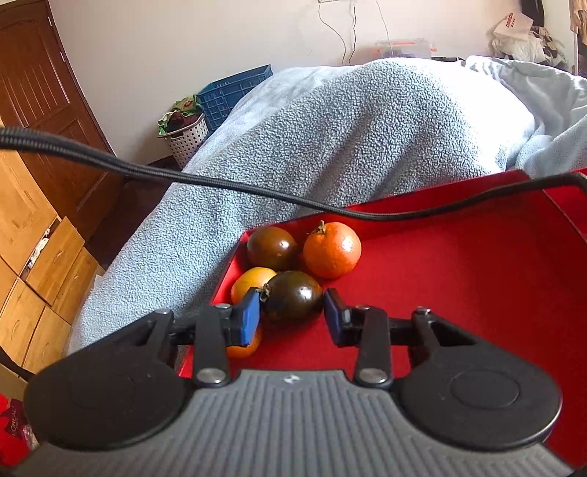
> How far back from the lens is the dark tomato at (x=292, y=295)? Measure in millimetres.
It's about 148 mm away.
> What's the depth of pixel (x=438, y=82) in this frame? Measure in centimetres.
Estimated at 18.3 cm.
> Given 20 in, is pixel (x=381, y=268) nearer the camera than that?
Yep.
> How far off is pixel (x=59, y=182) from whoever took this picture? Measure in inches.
Somewhere near 56.7 in.
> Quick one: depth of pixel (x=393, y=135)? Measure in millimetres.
It's 194 mm away.
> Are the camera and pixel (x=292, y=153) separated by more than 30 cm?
Nope.
